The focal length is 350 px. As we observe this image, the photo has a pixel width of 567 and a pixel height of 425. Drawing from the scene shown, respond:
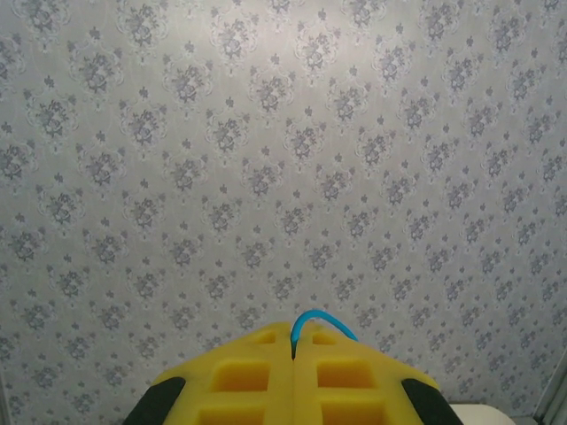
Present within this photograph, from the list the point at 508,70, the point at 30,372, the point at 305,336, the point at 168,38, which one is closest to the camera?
the point at 305,336

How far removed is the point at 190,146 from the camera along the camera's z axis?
506mm

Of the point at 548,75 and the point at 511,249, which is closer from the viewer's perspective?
the point at 548,75

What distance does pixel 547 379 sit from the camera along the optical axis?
2.760 feet

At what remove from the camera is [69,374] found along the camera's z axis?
24.03 inches

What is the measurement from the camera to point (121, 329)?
1.955 feet

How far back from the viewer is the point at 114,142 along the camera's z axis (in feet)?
1.60

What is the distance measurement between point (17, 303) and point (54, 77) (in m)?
0.36

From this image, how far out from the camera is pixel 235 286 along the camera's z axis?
60.2 centimetres

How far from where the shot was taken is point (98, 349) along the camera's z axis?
602 mm

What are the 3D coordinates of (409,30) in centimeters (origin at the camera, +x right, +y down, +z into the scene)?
(17.6, -26.4, 49.9)

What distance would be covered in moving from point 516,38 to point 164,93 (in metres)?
0.54

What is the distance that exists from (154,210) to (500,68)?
58.3 cm

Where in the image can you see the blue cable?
[310, 314]

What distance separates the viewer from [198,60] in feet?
1.53

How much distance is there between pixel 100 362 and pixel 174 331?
143 mm

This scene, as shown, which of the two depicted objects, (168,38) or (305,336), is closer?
(305,336)

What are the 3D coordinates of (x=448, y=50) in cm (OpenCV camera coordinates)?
(24.2, -24.5, 51.8)
